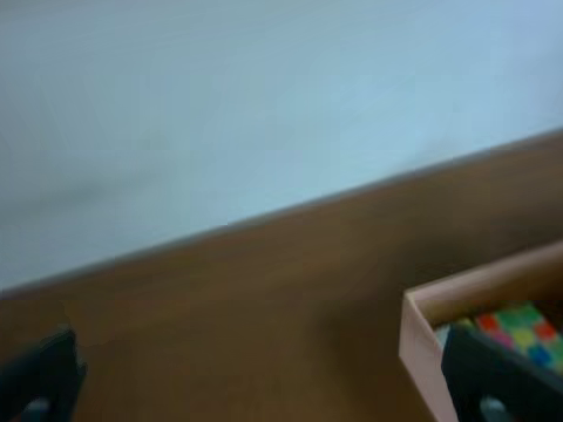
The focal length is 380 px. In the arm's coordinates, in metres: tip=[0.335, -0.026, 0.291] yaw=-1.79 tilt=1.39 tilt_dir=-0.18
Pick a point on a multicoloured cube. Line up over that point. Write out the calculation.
Multicoloured cube: pixel (516, 326)
Going straight down, the gripper lands: below the image
Gap right in the image ~ 0.184 m
Gap up in the image ~ 0.157 m
Image right, in the arm's axes = (cos(yaw), sin(yaw)) = (cos(-1.79), sin(-1.79)) = (-0.217, -0.976)
Image up, in the arm's axes = (-sin(yaw), cos(yaw)) = (0.976, -0.217)
Move = gap right * image right + gap up * image up = 0.184 * (-0.217, -0.976) + 0.157 * (0.976, -0.217) = (0.113, -0.214) m
Goal = tip + move = (0.335, -0.026) + (0.113, -0.214) = (0.448, -0.240) m
Length of the move = sqrt(0.113**2 + (-0.214)**2) = 0.242 m
Lined up to begin with (within 0.02 m)? 0.242 >= 0.02, so no
